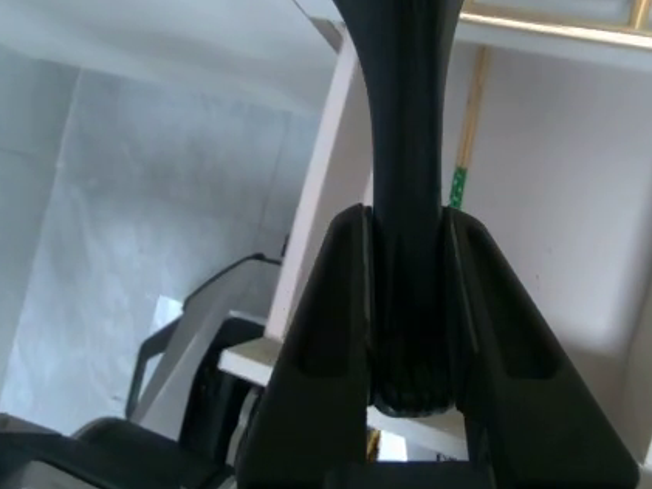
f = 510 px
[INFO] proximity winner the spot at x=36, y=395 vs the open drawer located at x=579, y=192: the open drawer located at x=579, y=192
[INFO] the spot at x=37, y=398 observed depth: 1.41 m
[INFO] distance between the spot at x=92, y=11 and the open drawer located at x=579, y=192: 0.61 m
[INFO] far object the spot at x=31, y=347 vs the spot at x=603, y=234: the spot at x=31, y=347
